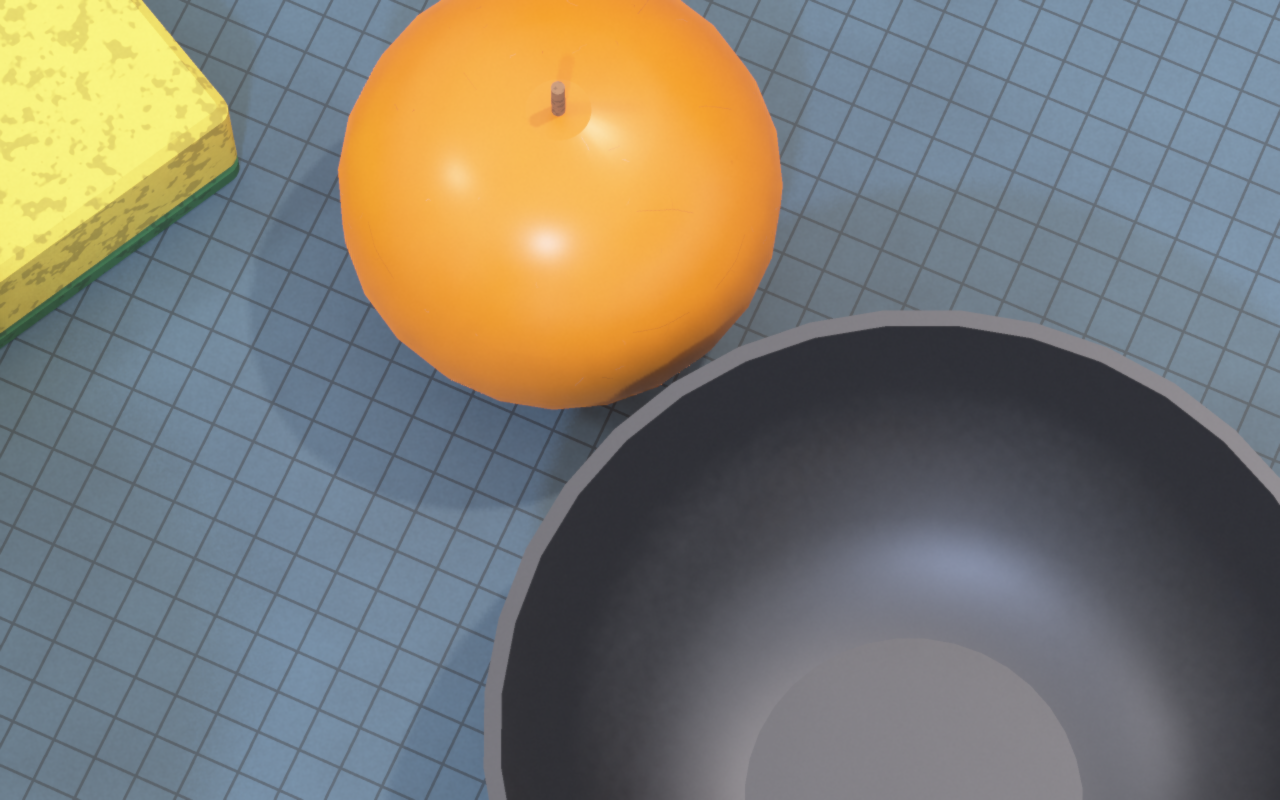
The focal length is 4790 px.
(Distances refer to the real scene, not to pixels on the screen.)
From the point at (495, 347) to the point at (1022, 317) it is 11.5 cm.
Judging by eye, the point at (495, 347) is 85.7 cm from the camera.
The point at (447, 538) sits 90.0 cm from the camera.
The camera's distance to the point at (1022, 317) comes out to 91.5 cm.
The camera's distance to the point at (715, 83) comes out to 86.1 cm.
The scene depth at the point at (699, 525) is 87.7 cm.
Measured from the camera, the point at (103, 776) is 88.5 cm away.
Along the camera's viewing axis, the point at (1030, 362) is 86.3 cm out.
